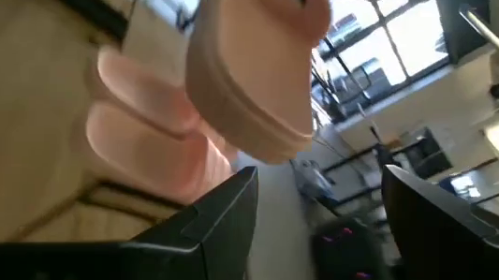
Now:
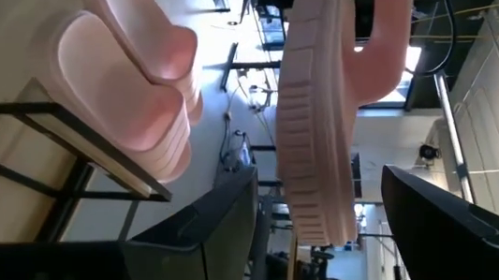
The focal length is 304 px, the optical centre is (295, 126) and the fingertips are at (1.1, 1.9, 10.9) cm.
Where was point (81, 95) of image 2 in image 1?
[119, 164]
